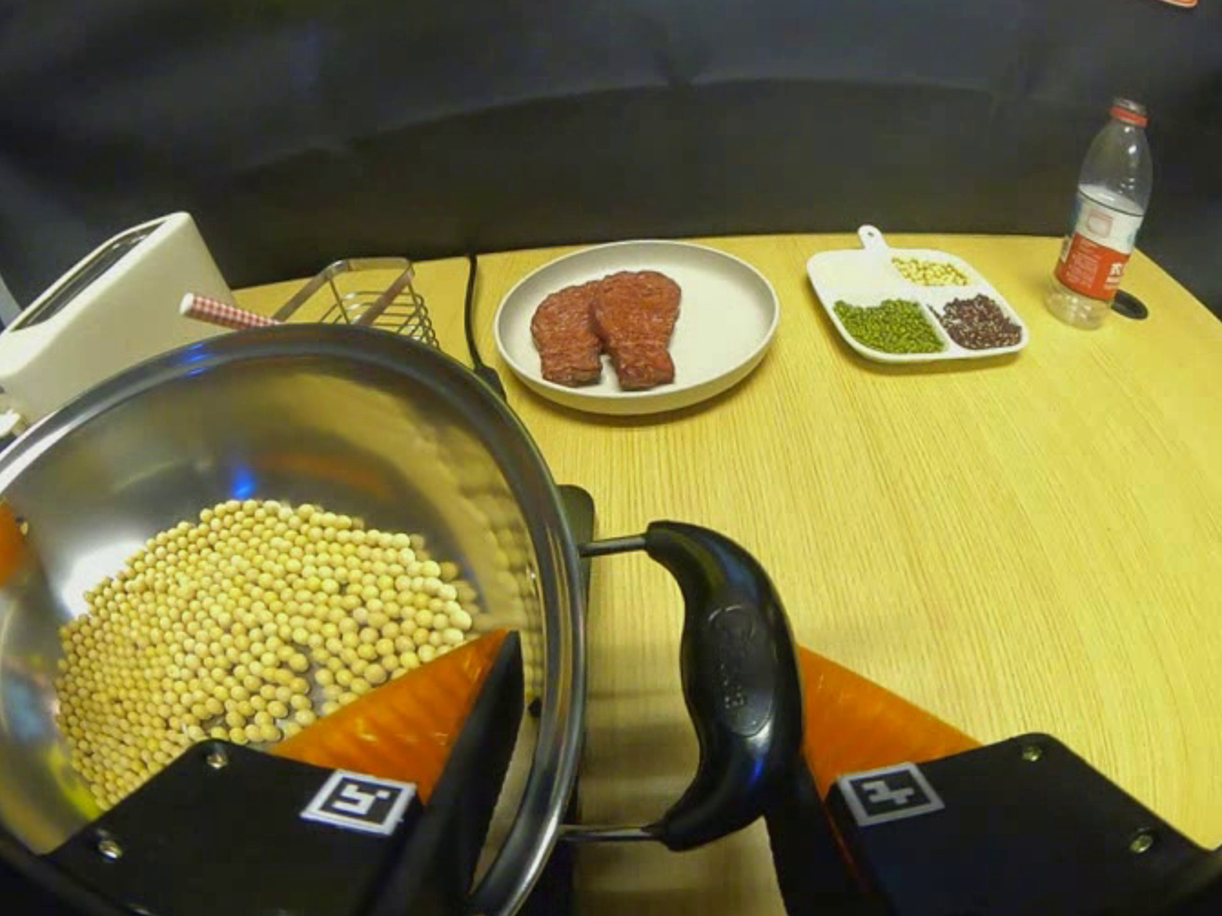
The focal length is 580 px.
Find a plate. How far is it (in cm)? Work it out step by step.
Pixel: (727, 321)
Edge pixels: (496, 327), (774, 327)
Size in pixels = 774 - 496 = 278 px
Real size ≈ 19.9 cm
Distance from the camera = focal length · real size / size in pixels = 580 · 19.9 / 278 = 41.5 cm
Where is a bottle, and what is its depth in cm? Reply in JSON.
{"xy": [1099, 248], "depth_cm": 32.8}
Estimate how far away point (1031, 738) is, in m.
0.061
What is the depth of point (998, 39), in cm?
34.4
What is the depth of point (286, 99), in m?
0.397
